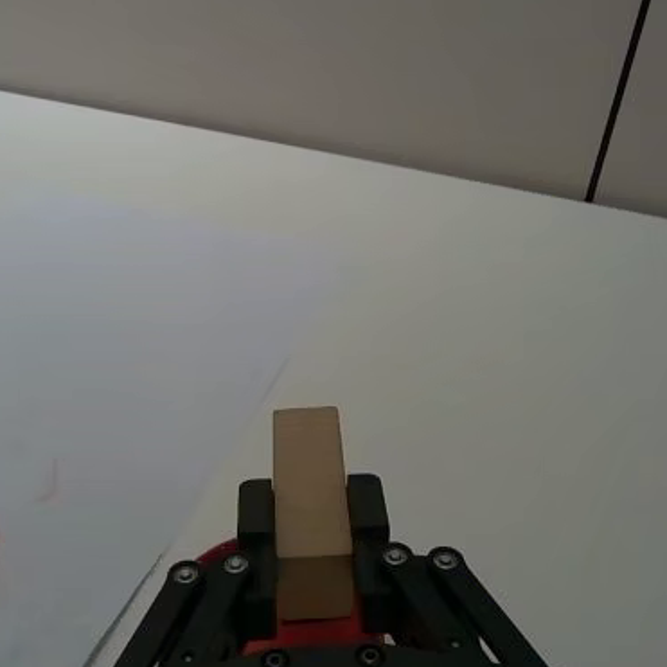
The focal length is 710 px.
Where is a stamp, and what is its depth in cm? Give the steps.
Location: (311, 506)
Endpoints: (304, 409), (317, 619)
Span in pixels = √((317 - 304)² + (619 - 409)²) = 210 px
Real span ≈ 5.2 cm
Depth = focal length · real span / span in pixels = 710 · 5.2 / 210 = 17.6 cm
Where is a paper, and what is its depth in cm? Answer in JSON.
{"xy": [24, 353], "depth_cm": 31.3}
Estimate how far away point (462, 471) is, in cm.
26.8
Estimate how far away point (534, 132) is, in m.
0.429
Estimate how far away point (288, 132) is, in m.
0.492
